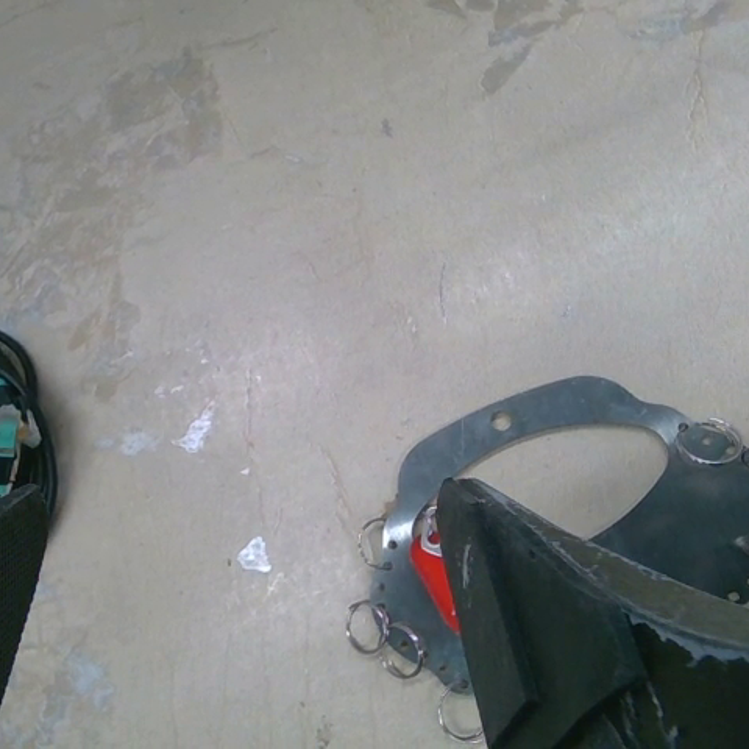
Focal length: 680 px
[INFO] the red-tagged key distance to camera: 29 centimeters
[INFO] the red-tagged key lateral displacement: 7 centimeters to the right
